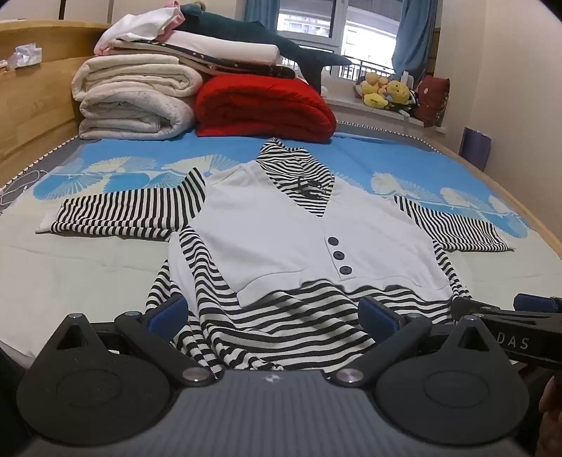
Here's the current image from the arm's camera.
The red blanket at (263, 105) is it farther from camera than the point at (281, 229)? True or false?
True.
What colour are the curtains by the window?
The curtains are blue.
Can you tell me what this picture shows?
A white top with black-and-white striped sleeves is spread out on a bed, with folded bedding and plush toys near a window behind it and black gripper parts in the foreground.
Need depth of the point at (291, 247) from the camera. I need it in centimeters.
That's 45.6 cm.
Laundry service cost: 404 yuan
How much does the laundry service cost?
The laundry service costs 404 yuan.
